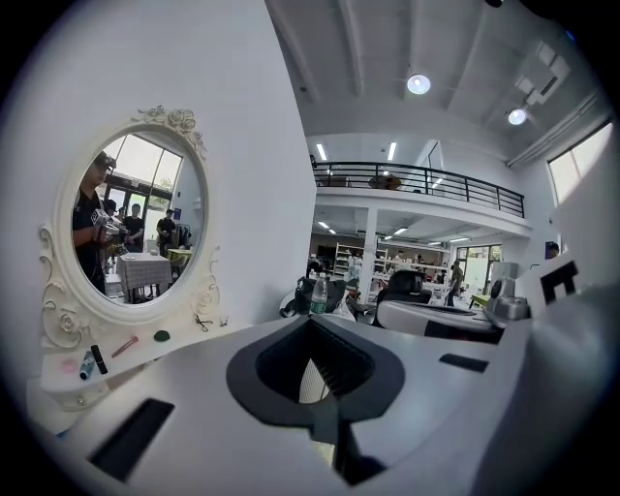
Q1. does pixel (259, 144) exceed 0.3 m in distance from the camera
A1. yes

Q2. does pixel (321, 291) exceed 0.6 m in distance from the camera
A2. yes

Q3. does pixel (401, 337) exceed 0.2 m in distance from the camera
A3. no

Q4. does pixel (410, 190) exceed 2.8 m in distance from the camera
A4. yes

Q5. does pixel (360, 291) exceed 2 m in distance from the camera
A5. yes

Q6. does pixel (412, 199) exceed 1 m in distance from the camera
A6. yes

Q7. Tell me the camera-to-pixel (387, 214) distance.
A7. 3.85 m

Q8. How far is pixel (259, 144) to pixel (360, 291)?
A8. 3.52 m

